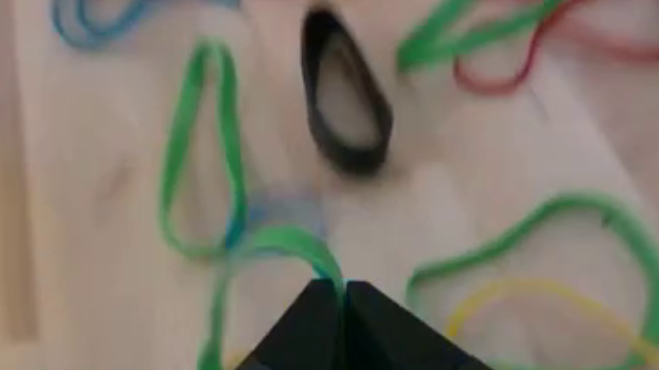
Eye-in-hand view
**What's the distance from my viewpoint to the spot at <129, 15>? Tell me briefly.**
22.0 centimeters.

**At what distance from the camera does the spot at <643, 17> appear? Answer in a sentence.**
It's 19.3 centimeters away.

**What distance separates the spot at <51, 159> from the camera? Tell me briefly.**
Estimated at 19.5 centimeters.

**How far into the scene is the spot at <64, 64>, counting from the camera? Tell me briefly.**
Around 21.4 centimeters.

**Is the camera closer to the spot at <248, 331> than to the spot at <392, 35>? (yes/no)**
yes

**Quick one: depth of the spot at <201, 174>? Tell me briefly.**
Roughly 18.6 centimeters from the viewpoint.

